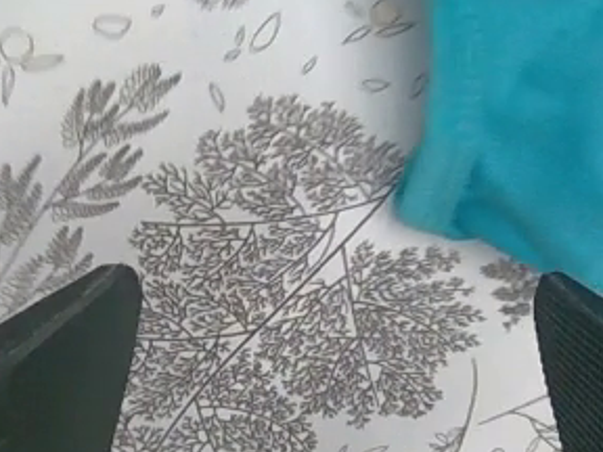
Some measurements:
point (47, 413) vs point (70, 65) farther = point (70, 65)
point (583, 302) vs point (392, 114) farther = point (392, 114)
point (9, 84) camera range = 20.9 cm
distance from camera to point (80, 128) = 21.4 cm
